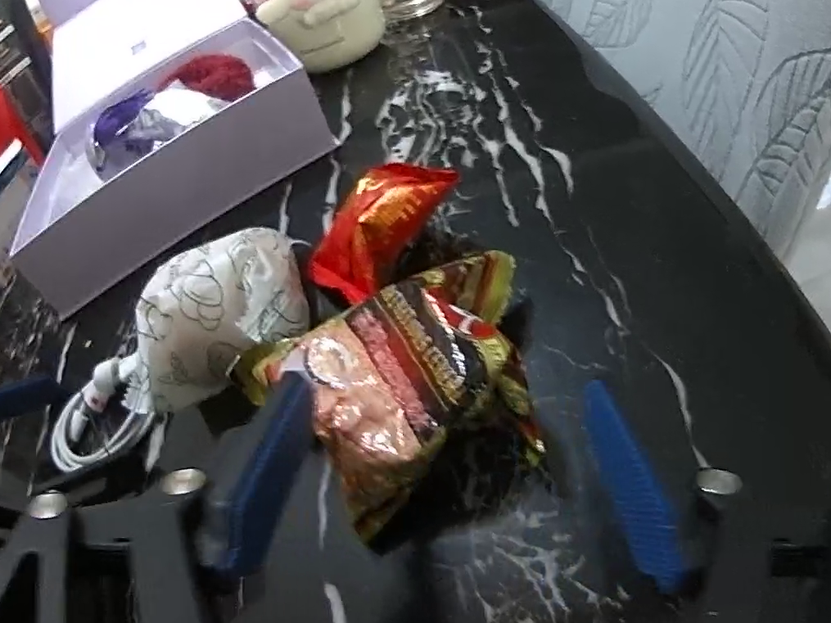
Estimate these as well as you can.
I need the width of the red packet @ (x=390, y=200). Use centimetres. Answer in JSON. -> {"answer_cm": 3.2}
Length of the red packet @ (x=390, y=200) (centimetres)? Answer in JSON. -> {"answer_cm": 6.2}
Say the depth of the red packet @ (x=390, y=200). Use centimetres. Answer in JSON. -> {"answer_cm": 19.8}
